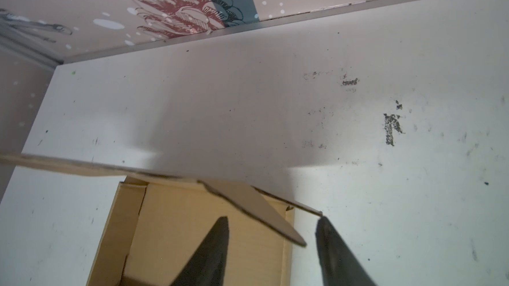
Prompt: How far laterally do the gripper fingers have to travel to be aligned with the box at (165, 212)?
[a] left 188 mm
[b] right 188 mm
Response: [a]

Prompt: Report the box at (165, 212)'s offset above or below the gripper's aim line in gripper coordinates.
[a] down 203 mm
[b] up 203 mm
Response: [a]

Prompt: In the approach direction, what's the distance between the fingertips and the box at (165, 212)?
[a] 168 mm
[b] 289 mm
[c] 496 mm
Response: [a]

